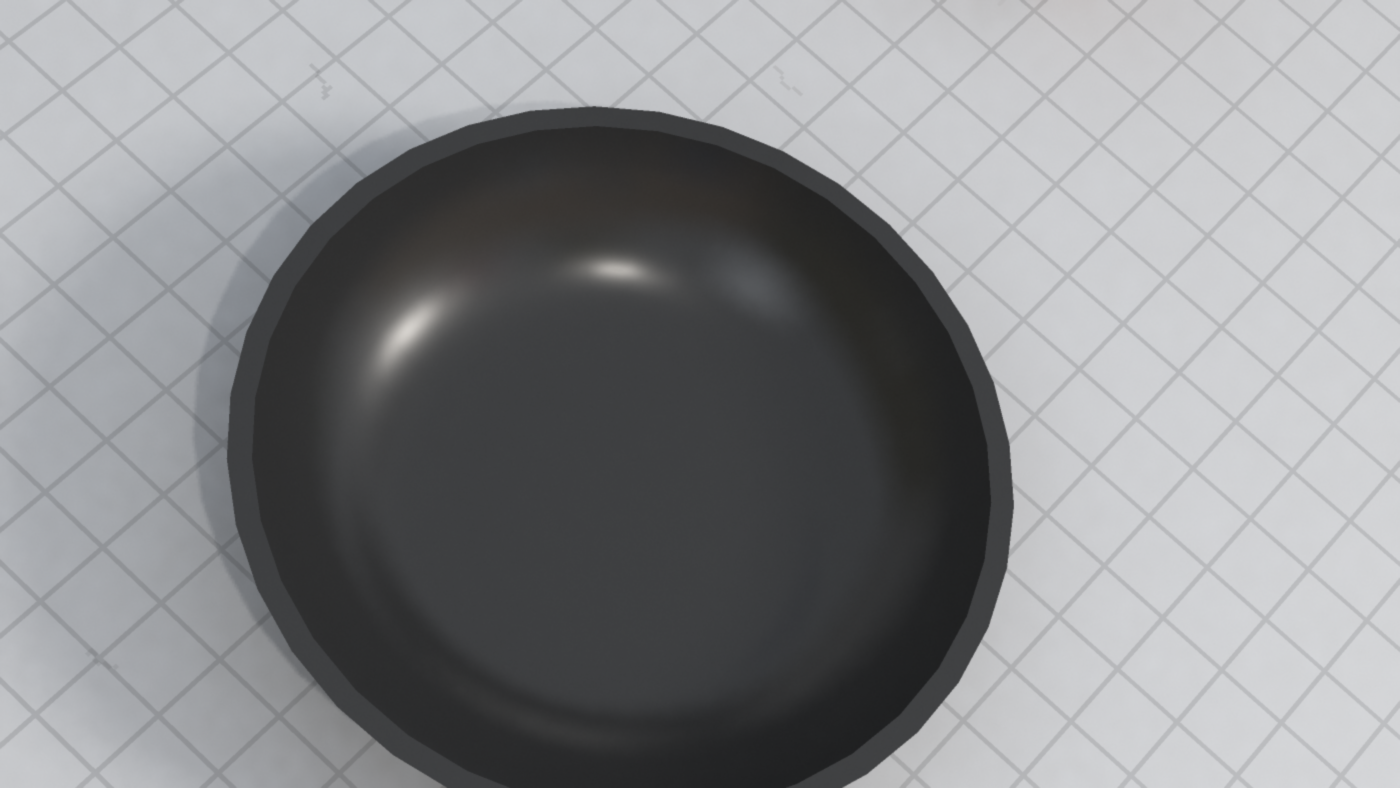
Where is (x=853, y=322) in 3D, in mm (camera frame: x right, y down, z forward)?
(20, -9, 372)

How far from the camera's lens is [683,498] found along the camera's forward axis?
0.366 m

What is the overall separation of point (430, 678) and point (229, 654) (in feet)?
0.085

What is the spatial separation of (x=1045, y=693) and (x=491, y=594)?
2.93 inches

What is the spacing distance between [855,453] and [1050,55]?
0.078 m

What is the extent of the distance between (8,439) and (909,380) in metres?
0.116

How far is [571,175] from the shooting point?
37.0cm

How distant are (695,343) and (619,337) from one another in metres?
0.010

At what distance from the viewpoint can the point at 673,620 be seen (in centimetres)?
35.9

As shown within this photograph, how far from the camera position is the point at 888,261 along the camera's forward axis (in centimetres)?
36.7

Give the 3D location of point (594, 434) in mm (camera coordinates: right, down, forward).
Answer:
(-14, 5, 367)

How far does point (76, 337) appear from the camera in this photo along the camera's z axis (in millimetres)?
363

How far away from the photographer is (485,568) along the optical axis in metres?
0.357

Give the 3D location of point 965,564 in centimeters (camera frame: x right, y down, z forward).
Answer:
(3.3, 2.1, 35.4)

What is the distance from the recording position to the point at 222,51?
1.265 ft

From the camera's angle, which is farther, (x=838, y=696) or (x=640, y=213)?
(x=640, y=213)

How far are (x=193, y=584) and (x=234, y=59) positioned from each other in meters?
0.077

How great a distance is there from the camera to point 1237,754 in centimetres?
37.0

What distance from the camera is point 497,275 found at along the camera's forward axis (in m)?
0.371

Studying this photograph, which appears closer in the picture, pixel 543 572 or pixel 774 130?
pixel 543 572
